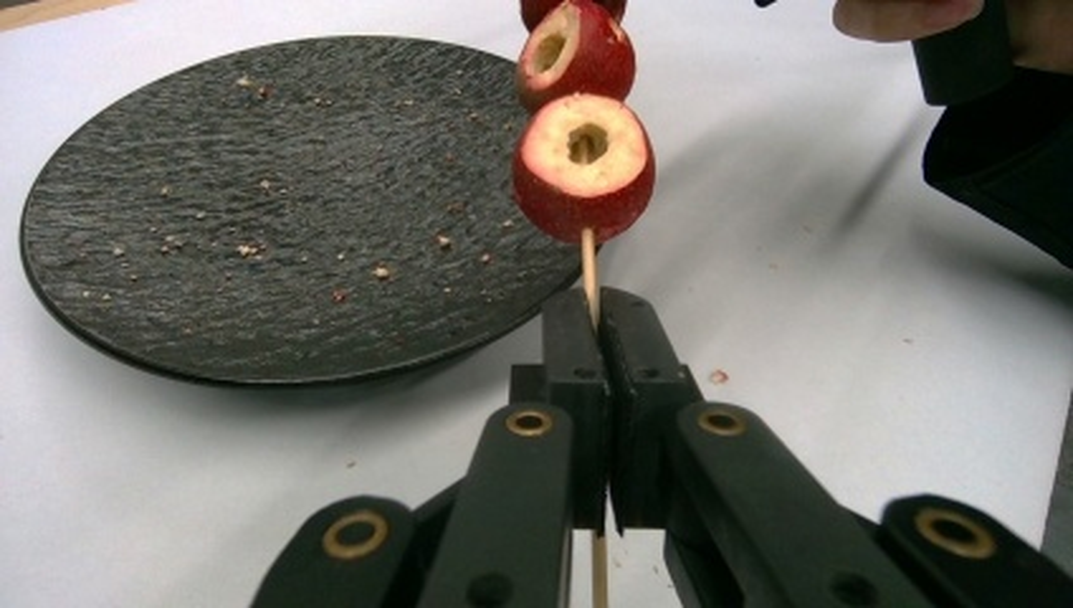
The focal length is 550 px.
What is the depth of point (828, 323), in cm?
20.2
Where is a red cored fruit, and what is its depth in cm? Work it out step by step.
Pixel: (583, 155)
Opposite edges: (514, 168), (654, 168)
Size in pixels = 654 − 514 = 140 px
Actual size ≈ 2.4 cm
Depth = focal length × actual size / size in pixels = 550 × 2.4 / 140 = 9.4 cm
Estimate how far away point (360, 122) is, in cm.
25.0
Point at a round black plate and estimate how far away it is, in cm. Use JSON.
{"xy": [282, 236], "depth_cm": 19.9}
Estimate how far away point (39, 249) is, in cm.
16.9
